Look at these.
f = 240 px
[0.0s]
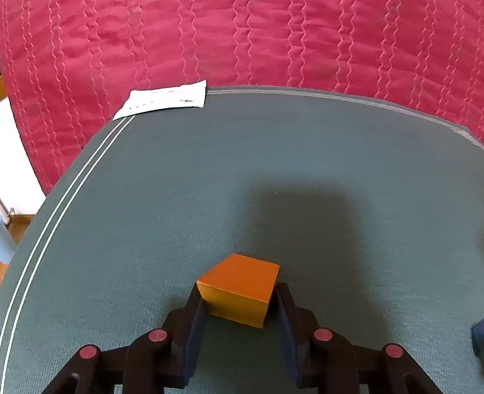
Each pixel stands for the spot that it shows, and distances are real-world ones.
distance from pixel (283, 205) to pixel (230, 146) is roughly 0.10 m
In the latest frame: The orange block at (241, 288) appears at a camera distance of 0.09 m.
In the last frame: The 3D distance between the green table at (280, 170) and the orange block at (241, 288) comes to 0.14 m.
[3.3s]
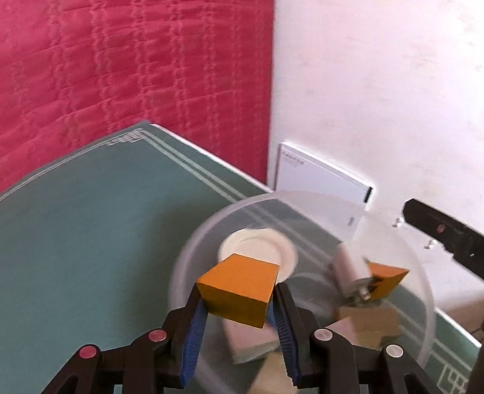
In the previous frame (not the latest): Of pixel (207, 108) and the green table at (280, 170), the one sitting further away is pixel (207, 108).
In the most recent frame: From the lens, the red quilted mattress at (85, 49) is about 0.38 m away.
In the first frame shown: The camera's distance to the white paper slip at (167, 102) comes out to 0.35 m.
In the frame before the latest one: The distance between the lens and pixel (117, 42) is 0.36 m.
